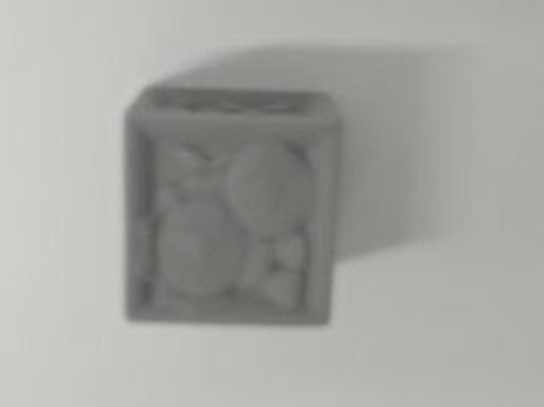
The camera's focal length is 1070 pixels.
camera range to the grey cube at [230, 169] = 26 centimeters.
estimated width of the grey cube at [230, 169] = 5 centimeters.
